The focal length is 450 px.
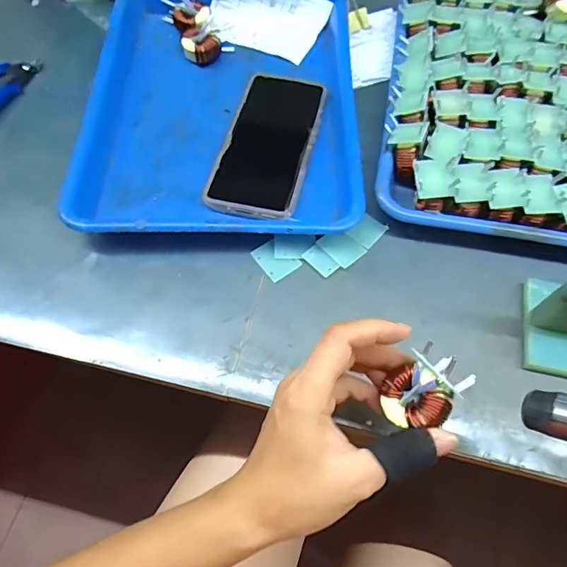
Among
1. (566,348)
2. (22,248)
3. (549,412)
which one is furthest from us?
(22,248)

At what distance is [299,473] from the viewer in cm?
22.8

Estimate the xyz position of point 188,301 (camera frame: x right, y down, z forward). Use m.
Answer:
(-0.076, 0.014, 0.364)

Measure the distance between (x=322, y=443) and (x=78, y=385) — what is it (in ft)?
3.56

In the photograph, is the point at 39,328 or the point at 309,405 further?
the point at 39,328

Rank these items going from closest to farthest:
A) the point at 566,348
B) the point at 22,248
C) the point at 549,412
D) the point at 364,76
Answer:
the point at 549,412 < the point at 566,348 < the point at 22,248 < the point at 364,76

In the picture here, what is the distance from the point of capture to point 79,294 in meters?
0.37

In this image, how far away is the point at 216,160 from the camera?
414 millimetres

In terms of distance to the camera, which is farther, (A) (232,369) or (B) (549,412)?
(A) (232,369)

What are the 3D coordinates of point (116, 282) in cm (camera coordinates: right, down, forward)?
(-13.6, -0.1, 37.2)

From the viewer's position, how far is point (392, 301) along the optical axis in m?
0.36

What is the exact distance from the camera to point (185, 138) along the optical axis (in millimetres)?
438

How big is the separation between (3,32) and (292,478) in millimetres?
567

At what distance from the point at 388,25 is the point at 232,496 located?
51.7cm

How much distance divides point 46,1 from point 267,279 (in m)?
0.46

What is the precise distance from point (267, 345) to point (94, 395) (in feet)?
3.27

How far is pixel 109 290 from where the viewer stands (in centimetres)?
36.9

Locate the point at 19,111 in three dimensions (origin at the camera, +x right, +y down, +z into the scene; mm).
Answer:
(-258, -168, 452)

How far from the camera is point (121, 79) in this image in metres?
0.46

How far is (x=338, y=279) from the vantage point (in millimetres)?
366

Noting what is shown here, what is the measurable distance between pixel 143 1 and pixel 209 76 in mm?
135

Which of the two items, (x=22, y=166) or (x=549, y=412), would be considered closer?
(x=549, y=412)

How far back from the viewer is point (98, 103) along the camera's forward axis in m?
0.43
